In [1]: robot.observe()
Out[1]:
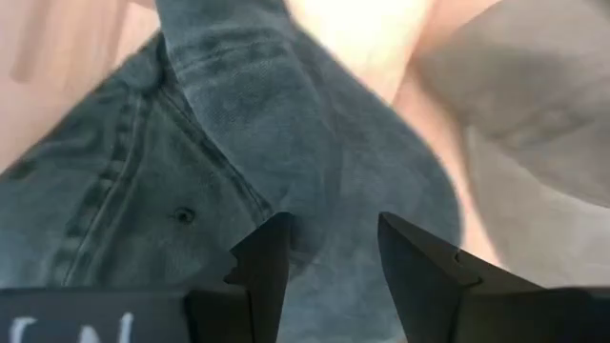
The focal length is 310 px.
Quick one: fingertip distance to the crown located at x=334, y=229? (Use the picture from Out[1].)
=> ~31 mm
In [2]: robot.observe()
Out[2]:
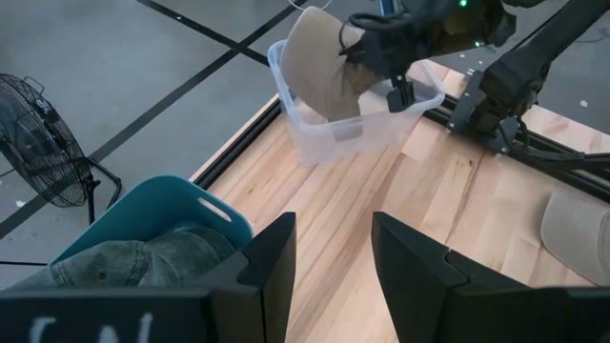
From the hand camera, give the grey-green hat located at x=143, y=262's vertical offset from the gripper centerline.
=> Down: 157 mm
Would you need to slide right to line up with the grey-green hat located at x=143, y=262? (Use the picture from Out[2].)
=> No
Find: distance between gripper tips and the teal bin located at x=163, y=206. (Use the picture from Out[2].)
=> ~404 mm
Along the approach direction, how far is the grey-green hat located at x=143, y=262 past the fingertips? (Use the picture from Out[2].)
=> ~196 mm
